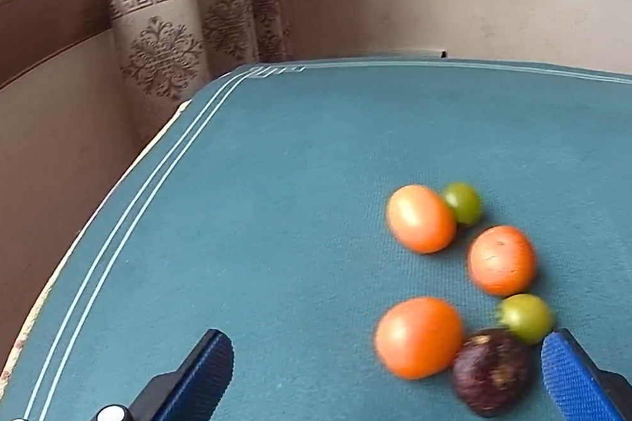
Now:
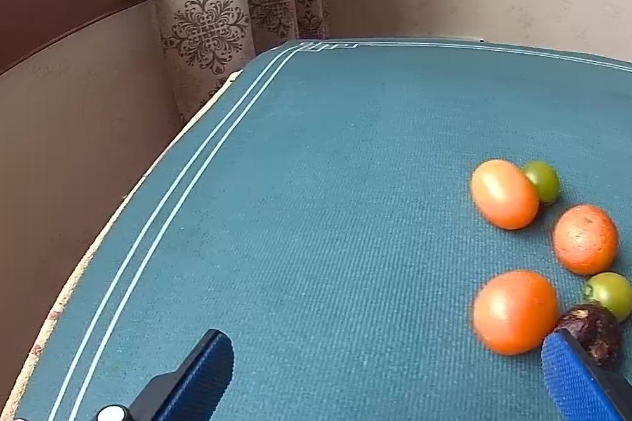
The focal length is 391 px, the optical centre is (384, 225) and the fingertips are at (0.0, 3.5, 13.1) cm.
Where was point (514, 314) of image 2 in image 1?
[412, 341]
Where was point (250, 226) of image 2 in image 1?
[186, 258]
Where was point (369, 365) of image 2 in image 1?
[282, 388]
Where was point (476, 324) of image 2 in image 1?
[379, 350]
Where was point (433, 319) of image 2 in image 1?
[343, 344]
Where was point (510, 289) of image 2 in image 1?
[409, 317]
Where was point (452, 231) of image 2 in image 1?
[370, 257]
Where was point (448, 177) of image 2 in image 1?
[372, 202]
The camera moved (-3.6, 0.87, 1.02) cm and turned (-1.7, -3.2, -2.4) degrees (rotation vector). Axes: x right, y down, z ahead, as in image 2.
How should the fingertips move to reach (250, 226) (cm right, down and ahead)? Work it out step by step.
Same point in image 1: (186, 258)
Lens distortion: too large to triangulate
Estimated depth ≈ 23.2 cm
Right of the camera ≈ -8.3 cm
Down from the camera ≈ 0.0 cm
From the fingertips = (right, down, depth) − fingertips = (-8.3, 0.0, 23.2) − (0.0, 3.5, 13.1) = (-8.3, -3.5, 10.1) cm
Is that point where the fingertips would close? no
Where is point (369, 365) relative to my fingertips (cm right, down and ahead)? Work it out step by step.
Same point in image 1: (282, 388)
Lens distortion: too large to triangulate
Estimated depth ≈ 16.9 cm
Right of the camera ≈ -0.7 cm
Down from the camera ≈ 6.4 cm
From the fingertips = (right, down, depth) − fingertips = (-0.7, 6.4, 16.9) − (0.0, 3.5, 13.1) = (-0.7, 2.9, 3.8) cm
Is that point where the fingertips would close? no
